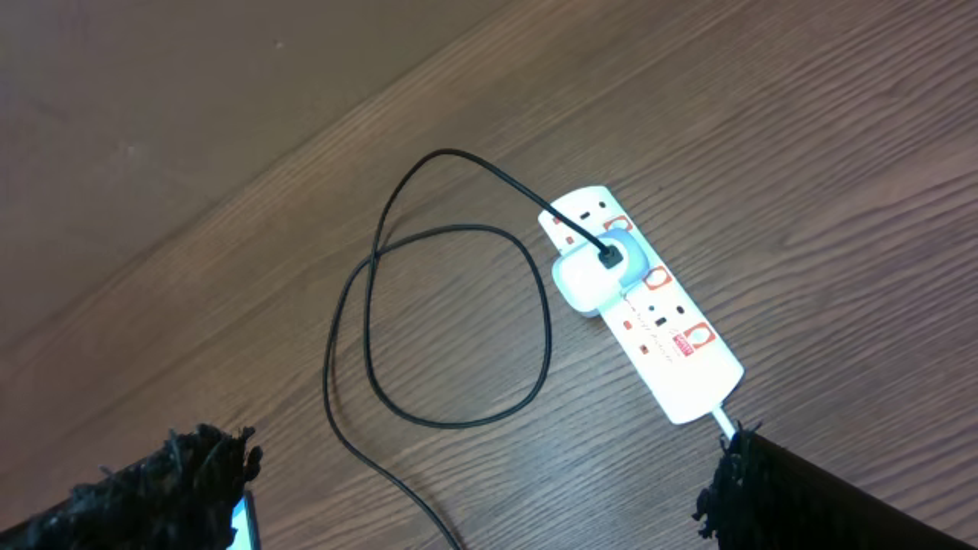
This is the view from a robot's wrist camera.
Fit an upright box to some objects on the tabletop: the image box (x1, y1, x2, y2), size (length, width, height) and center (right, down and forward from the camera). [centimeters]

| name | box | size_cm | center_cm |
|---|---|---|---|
| white power strip | [538, 186, 744, 437] | [21.8, 8.0, 5.7] | [11.3, 2.2, 38.8] |

